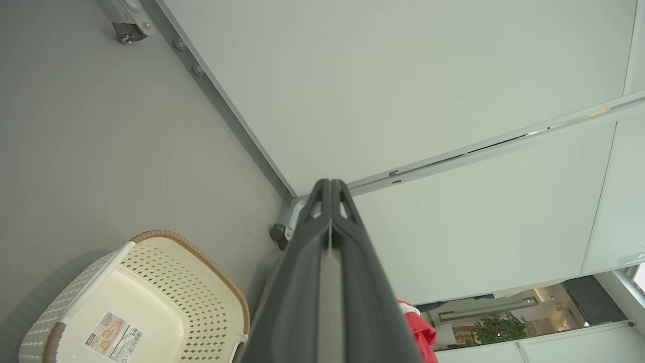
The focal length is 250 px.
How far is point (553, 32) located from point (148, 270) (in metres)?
1.088

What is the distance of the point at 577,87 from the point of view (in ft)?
2.247

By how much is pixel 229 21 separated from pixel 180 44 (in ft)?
0.653

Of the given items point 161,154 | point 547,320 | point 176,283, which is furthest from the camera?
point 547,320

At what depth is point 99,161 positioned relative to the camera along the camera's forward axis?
0.468 metres

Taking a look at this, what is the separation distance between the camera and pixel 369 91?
74.6cm

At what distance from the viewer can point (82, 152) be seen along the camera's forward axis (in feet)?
1.461

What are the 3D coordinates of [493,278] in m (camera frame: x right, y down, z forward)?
(0.897, 0.547, 1.271)

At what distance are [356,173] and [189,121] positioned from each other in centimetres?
58.6

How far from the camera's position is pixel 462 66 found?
680 millimetres

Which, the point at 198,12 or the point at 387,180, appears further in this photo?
the point at 387,180

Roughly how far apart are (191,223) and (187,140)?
23.3 cm

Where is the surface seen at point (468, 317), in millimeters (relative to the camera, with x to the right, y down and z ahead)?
(2518, 2467, 4165)

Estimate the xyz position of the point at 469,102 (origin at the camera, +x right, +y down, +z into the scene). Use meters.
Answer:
(0.445, -0.219, 0.742)

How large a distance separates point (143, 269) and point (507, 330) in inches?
203.04

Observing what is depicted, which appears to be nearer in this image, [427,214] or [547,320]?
[427,214]

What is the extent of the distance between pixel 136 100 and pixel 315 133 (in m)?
0.503

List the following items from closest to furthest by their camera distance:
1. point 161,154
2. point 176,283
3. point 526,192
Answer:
point 176,283 < point 161,154 < point 526,192

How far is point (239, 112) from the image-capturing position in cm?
82.4

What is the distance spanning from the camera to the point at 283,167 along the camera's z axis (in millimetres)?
950

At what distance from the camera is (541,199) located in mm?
942

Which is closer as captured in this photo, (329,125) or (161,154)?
(161,154)

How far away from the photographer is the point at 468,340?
3.876 metres
